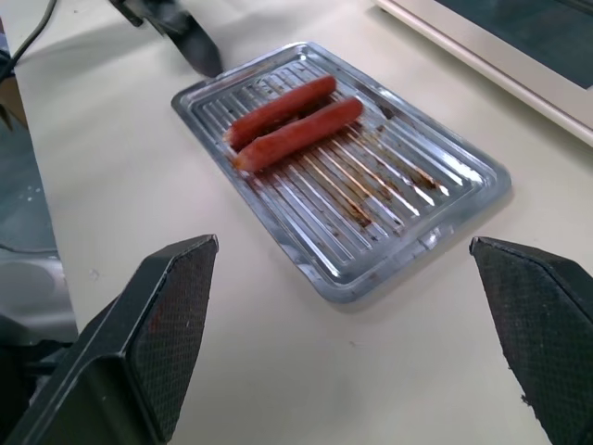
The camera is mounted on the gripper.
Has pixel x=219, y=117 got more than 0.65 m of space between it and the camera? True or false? false
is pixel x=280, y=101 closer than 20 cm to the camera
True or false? false
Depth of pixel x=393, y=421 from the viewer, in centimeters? Pixel x=393, y=421 sits about 16.0 cm away.
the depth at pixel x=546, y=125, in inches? Roughly 9.7 in from the viewpoint.
